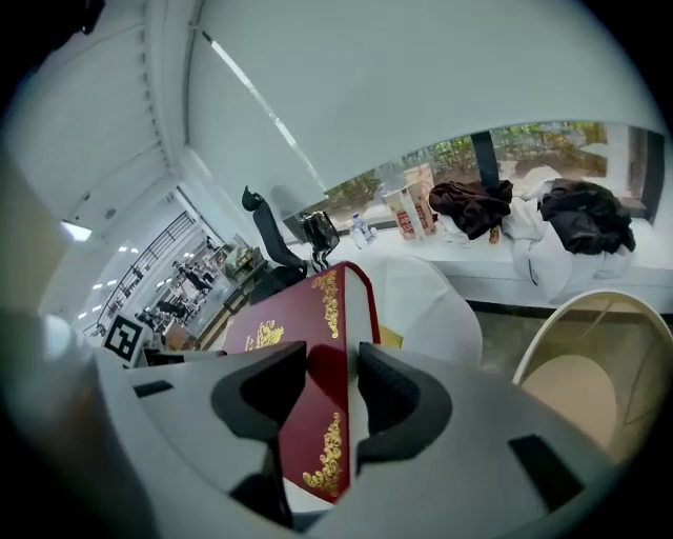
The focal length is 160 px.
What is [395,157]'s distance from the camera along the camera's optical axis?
1.877ft

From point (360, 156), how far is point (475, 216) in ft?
1.823

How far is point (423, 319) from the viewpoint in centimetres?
52.2

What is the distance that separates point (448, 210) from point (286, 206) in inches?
48.17

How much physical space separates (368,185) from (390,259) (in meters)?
0.730

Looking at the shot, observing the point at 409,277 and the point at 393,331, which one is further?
the point at 393,331

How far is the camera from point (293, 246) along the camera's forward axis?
1.986 metres

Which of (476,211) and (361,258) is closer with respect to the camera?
(476,211)

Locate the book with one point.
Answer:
(305, 326)

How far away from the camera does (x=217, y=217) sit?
2372 mm

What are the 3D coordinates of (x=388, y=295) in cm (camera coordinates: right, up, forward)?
(23.5, -12.4, 67.7)

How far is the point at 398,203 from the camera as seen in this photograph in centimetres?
70.4

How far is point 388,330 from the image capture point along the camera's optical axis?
0.706m

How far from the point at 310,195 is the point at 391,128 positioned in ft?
2.263

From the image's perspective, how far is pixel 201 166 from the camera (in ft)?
5.528

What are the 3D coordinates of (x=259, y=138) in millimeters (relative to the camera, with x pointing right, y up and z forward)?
(-533, 902, 873)

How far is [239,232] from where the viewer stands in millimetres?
2314

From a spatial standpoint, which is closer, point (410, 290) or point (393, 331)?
point (410, 290)
